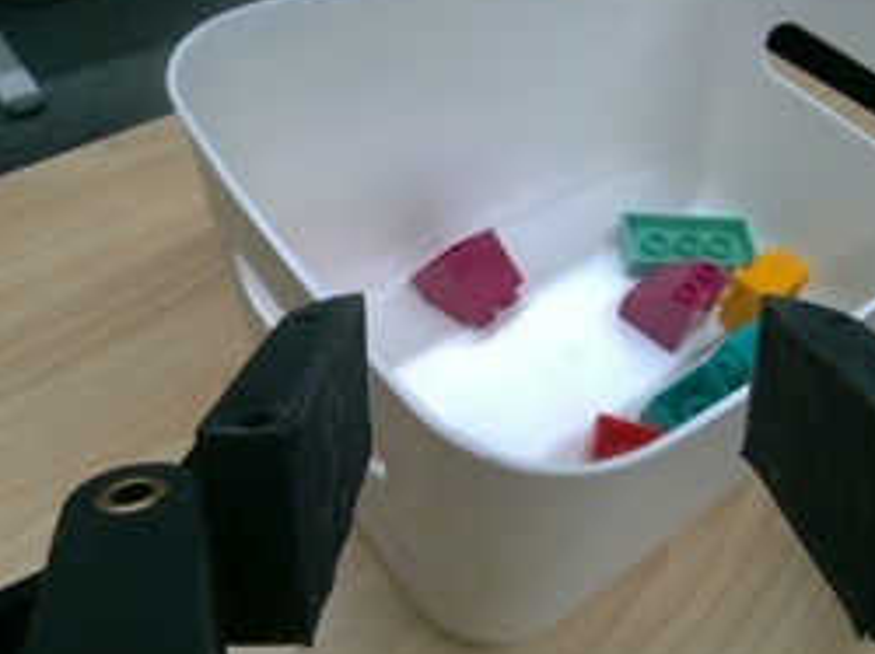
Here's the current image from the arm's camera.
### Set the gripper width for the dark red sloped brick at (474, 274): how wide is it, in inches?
1.6 inches

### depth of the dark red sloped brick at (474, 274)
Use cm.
33.0 centimetres

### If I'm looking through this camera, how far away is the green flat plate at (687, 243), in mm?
374 millimetres

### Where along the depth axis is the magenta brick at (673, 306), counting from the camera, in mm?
325 millimetres

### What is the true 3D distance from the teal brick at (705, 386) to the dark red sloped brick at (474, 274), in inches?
4.2 inches

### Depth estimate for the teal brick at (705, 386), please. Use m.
0.300 metres

